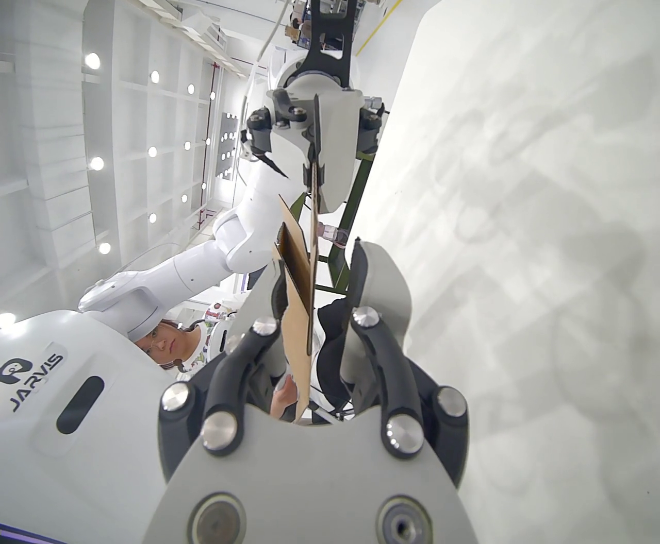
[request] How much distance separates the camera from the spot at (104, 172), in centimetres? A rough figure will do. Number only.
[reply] 412
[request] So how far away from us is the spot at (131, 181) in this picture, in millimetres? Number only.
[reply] 4708
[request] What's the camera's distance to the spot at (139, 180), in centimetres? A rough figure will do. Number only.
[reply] 492
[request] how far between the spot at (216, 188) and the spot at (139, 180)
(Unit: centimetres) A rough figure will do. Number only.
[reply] 219
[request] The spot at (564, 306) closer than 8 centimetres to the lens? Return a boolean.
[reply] False
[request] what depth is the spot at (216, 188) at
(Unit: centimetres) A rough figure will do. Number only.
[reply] 693
